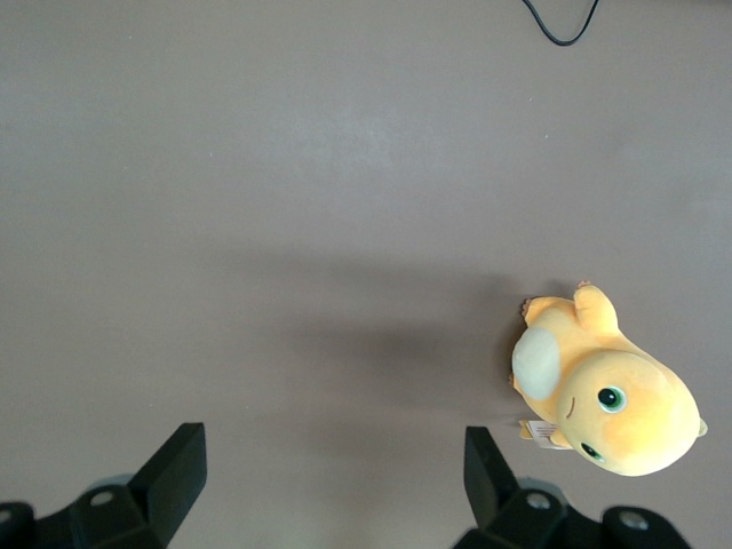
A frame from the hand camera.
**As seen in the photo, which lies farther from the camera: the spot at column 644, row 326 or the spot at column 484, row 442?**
spot at column 644, row 326

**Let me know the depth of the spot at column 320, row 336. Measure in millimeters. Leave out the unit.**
593

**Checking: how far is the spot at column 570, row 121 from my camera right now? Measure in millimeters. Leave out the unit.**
540

